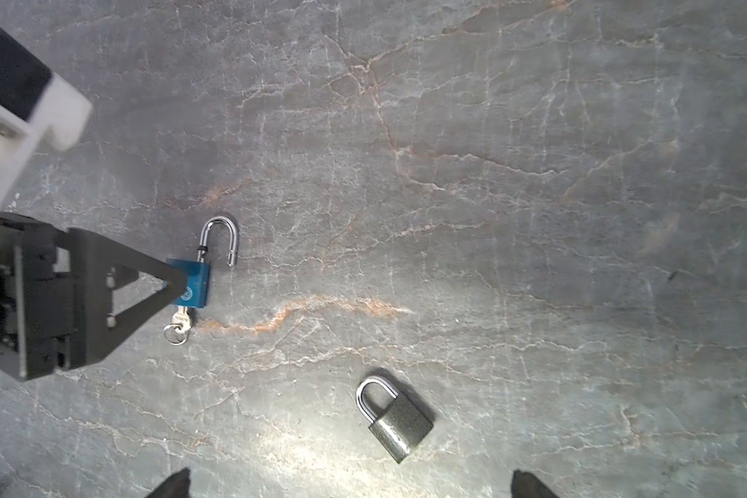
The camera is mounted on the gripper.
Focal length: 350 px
Q: To keep a tool well away from the silver shackle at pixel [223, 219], on which side of the dark padlock should it wait, left or right in the image?
A: right
Q: For someone behind the camera facing the same way, is the silver shackle on their right-hand side?
A: no
Q: Sorting the silver shackle and the dark padlock by pixel row counted from the top, smallest first, which ends up first in the list: the dark padlock or the silver shackle?
A: the silver shackle
